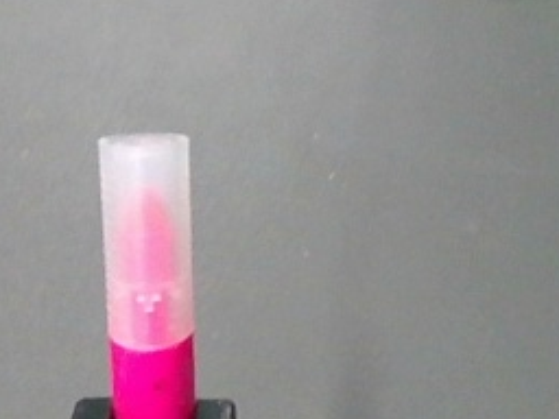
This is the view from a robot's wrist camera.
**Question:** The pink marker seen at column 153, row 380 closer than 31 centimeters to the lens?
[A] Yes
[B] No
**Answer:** [A] Yes

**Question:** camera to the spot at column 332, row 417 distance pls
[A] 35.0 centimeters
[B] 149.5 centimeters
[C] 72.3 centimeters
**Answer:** [A] 35.0 centimeters

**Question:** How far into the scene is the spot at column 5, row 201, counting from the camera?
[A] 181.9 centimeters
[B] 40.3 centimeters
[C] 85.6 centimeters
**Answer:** [B] 40.3 centimeters

